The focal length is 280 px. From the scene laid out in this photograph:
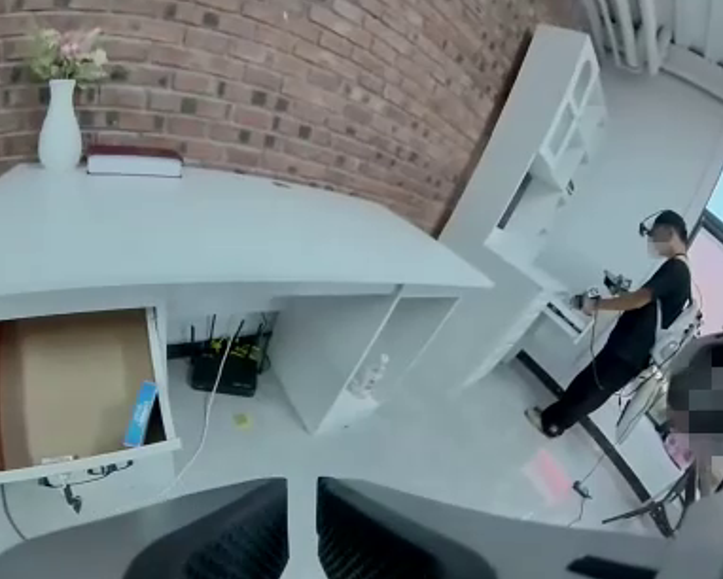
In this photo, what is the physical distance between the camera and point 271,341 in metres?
1.324

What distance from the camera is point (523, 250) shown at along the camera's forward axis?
91.46 inches

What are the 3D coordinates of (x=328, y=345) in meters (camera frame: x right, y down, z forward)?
(-0.114, 0.195, 0.995)

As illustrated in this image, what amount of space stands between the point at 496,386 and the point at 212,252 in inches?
88.95

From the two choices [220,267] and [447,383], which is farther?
[447,383]

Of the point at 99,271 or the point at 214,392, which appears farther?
the point at 214,392

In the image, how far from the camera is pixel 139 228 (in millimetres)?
404

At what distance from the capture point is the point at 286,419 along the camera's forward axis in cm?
110.0

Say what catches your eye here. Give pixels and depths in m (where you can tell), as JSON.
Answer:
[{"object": "person", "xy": [625, 333]}, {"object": "book", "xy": [137, 159], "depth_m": 0.570}, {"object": "router", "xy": [228, 368], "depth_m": 1.130}]

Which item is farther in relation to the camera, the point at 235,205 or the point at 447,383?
the point at 447,383

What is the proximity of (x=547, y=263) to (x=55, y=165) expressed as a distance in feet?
10.724

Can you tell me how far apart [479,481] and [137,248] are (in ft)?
5.483

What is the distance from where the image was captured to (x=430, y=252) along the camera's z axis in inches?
38.89

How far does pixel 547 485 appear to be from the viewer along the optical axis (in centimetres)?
143.9

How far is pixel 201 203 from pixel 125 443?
1.706 feet

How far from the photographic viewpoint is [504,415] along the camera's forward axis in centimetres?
184.5

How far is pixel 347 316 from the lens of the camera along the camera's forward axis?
0.920m

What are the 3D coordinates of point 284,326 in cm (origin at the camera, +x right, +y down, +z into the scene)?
(-33.3, 15.8, 122.2)
